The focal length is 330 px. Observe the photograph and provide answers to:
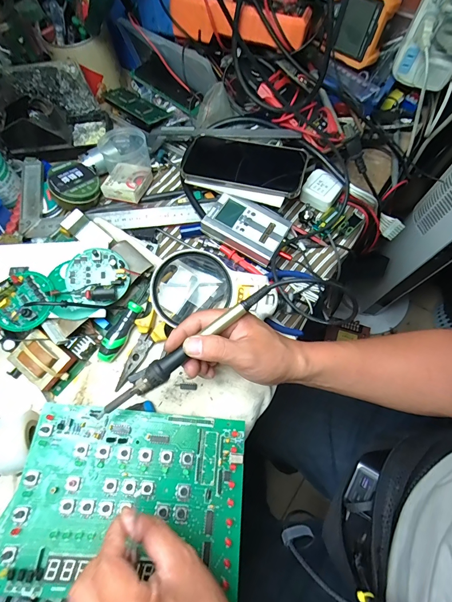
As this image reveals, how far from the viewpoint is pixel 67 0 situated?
43.3cm

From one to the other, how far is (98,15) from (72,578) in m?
0.612

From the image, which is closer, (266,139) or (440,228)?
(266,139)

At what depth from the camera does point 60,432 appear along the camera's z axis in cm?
34.2

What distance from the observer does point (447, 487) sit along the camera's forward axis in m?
0.325

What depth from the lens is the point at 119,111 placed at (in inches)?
20.45

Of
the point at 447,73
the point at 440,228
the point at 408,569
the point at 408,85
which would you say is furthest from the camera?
the point at 440,228

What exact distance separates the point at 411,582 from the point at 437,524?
5.7cm

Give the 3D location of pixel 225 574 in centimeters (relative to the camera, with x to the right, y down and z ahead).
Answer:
(-0.1, 25.6, 31.0)

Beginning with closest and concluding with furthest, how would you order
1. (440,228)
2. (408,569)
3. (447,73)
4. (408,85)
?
(408,569) < (447,73) < (408,85) < (440,228)

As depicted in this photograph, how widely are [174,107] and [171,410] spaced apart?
0.435 metres

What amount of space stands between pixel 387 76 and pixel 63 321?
577 millimetres

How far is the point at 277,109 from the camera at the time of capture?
44.8cm

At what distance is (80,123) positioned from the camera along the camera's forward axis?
20.85 inches

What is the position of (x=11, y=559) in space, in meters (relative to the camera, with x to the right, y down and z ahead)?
(-0.189, 0.228, 0.291)

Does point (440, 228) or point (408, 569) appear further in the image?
point (440, 228)

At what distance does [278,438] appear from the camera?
545 millimetres

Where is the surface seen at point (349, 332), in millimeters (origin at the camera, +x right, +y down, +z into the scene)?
(361, 93, 964)

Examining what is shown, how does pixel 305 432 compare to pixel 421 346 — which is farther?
pixel 305 432

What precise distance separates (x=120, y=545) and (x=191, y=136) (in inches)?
18.89

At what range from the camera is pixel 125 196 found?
1.533 feet

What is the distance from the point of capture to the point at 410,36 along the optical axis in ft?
1.428

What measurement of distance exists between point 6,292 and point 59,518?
0.242m
